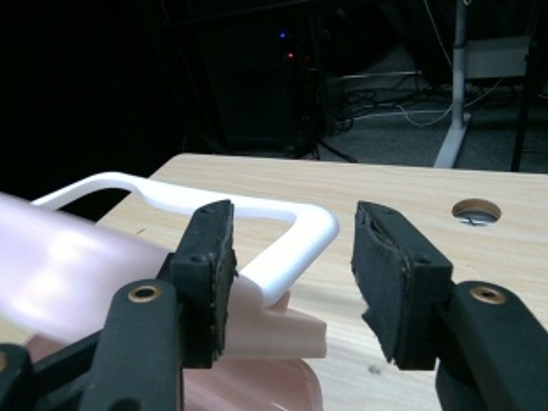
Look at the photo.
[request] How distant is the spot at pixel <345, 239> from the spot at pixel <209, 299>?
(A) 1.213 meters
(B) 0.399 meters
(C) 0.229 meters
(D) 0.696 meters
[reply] B
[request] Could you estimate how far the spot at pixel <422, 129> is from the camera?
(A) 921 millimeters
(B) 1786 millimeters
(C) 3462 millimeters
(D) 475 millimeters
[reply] B
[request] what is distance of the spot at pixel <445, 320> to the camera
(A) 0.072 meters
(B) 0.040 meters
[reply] A
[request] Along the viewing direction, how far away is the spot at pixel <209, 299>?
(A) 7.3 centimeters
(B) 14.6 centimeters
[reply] A
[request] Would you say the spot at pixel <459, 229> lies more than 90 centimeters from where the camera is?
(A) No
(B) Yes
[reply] A
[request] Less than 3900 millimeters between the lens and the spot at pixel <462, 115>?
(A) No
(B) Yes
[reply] B
